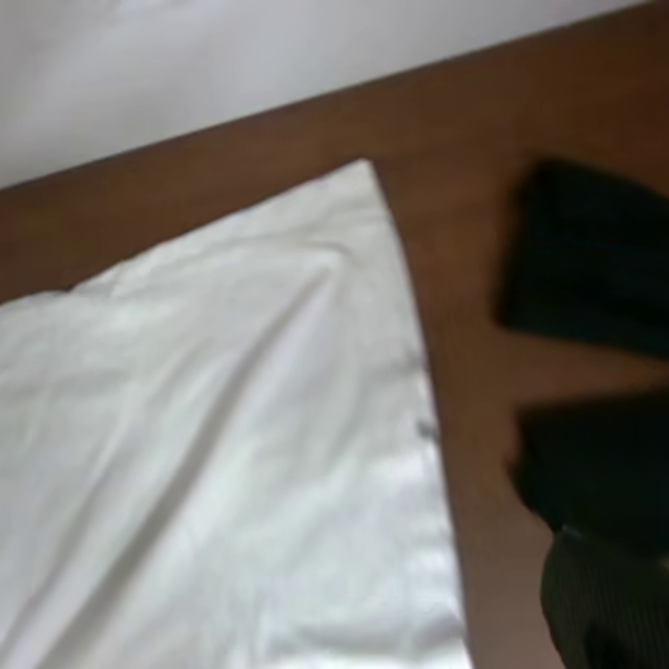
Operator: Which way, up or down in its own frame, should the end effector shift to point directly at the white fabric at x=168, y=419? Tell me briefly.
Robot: Shift down.
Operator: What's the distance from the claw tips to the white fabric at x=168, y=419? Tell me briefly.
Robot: About 28.7 cm straight-line.
